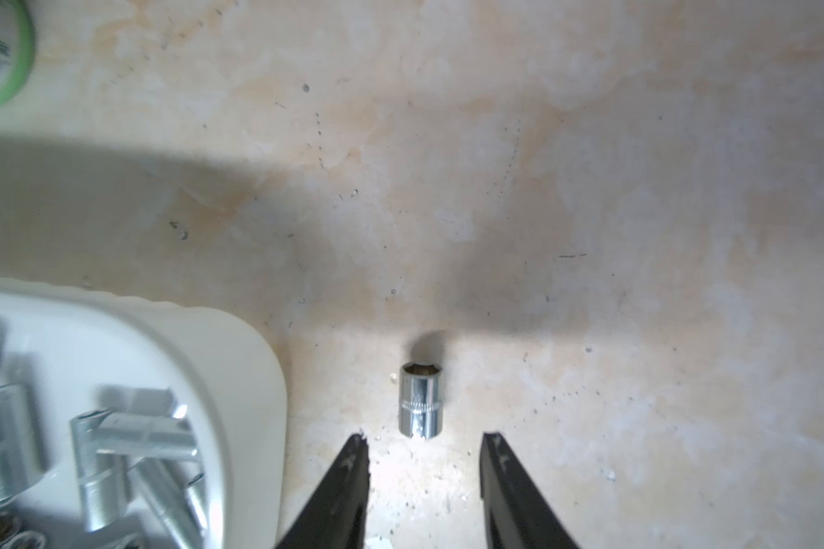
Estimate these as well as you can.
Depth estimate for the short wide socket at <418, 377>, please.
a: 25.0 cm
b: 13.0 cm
b
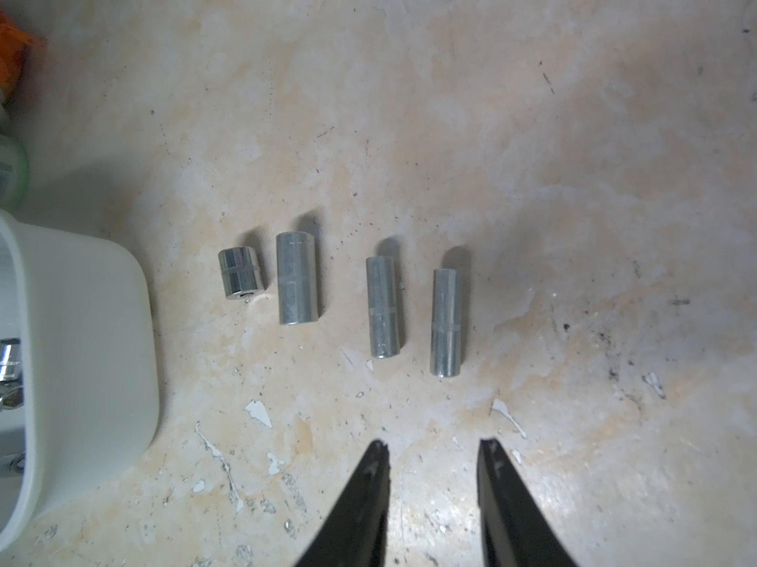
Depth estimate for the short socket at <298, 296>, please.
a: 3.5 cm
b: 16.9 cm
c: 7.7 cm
b
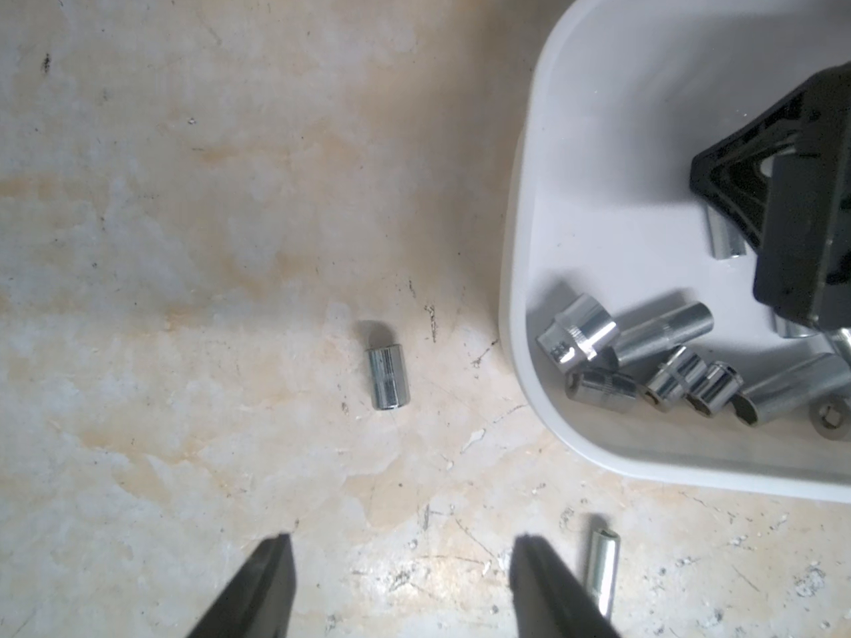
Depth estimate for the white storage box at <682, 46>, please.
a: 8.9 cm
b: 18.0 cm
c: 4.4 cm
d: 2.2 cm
b
